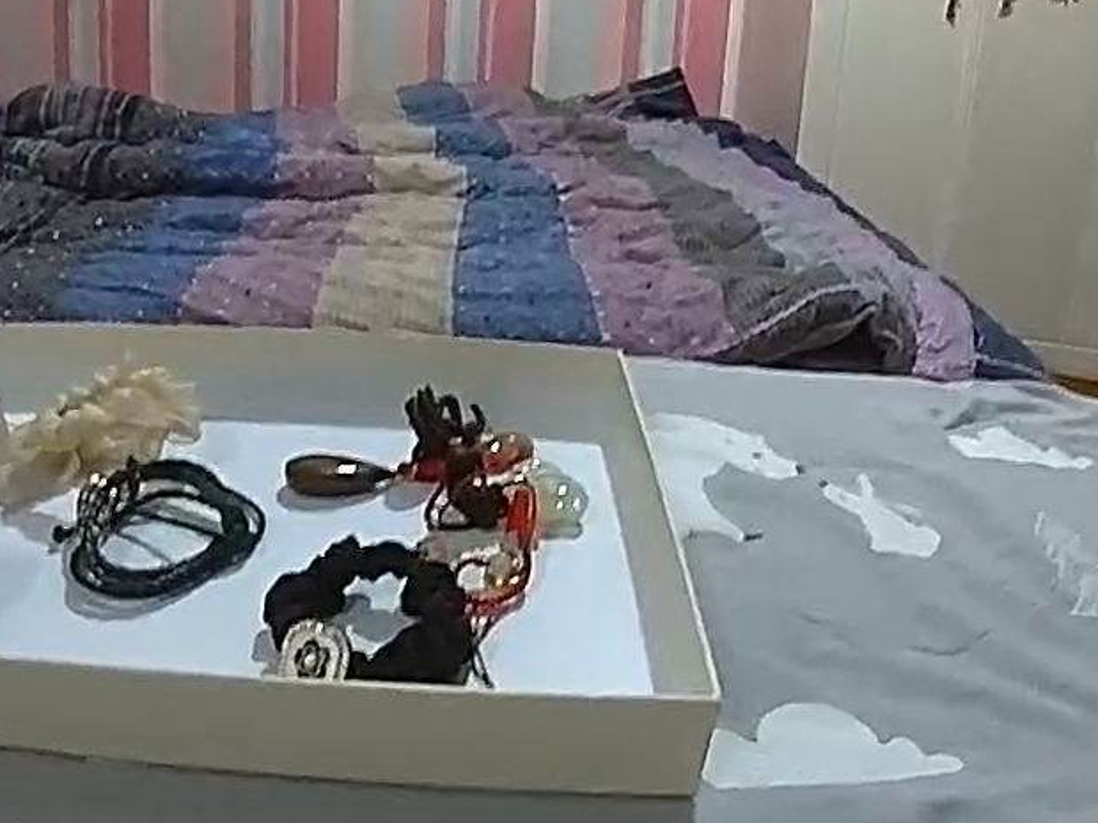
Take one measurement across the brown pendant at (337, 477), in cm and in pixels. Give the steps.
True span: about 4.5 cm
Edge pixels: (284, 477), (403, 477)
Apparent span = 403 - 284 = 119 px
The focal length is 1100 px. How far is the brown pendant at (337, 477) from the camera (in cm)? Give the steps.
Distance = focal length * true span / apparent span = 1100 * 4.5 / 119 = 41.6 cm
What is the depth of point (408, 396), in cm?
46.6
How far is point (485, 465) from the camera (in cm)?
43.1
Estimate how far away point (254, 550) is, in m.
0.374
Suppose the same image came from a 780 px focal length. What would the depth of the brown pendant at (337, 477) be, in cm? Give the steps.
Distance = focal length * true span / apparent span = 780 * 4.5 / 119 = 29.5 cm
